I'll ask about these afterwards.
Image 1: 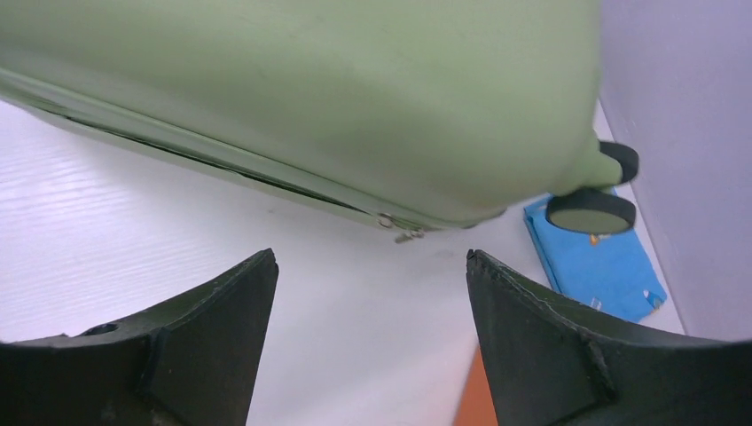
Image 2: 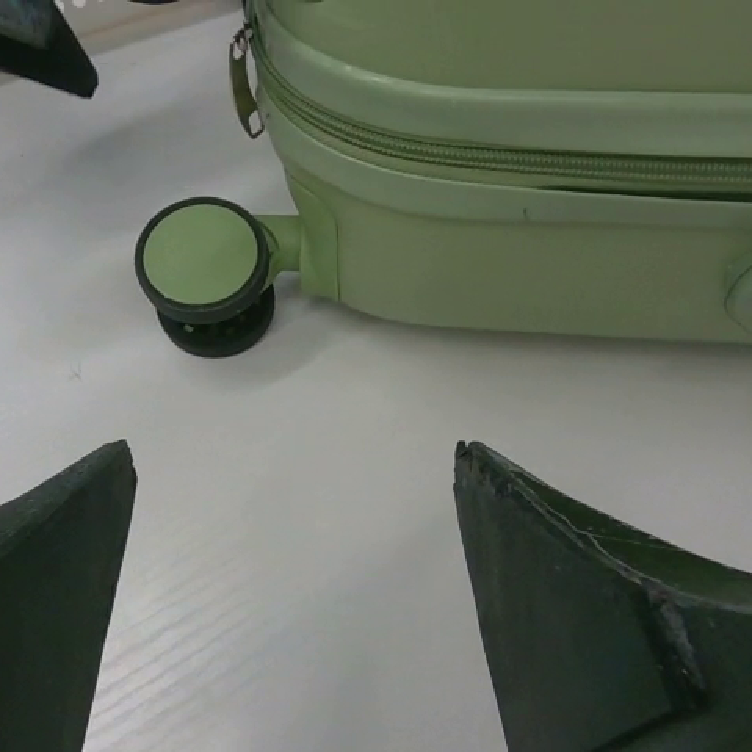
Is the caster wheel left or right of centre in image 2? Left
